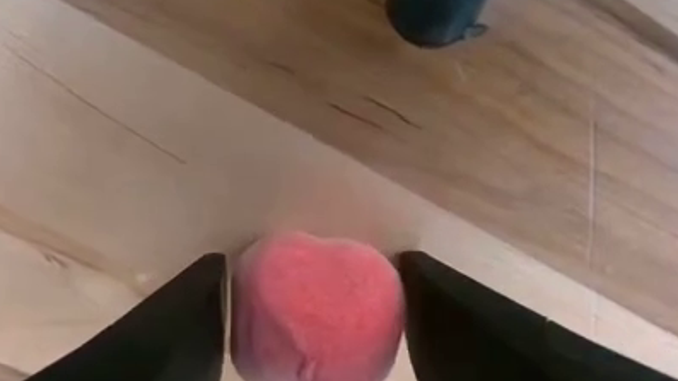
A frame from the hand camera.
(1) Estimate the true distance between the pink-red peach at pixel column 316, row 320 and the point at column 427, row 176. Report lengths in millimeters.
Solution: 33 mm
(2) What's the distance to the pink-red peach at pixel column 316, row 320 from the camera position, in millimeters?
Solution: 92 mm
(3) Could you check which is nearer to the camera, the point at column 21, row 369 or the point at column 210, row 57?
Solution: the point at column 210, row 57
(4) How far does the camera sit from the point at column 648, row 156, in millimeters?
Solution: 106 mm
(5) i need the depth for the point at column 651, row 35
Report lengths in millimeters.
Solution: 95 mm
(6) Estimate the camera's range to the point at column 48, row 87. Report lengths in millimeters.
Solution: 93 mm
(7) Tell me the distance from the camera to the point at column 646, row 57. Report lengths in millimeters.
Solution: 97 mm
